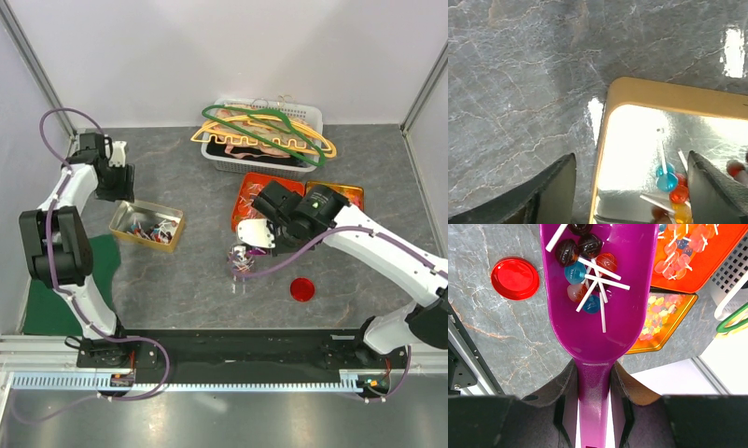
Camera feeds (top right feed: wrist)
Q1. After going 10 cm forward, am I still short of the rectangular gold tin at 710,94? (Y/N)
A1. N.

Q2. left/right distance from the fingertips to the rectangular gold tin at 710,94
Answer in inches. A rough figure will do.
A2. Roughly 2 in right for the rectangular gold tin at 710,94.

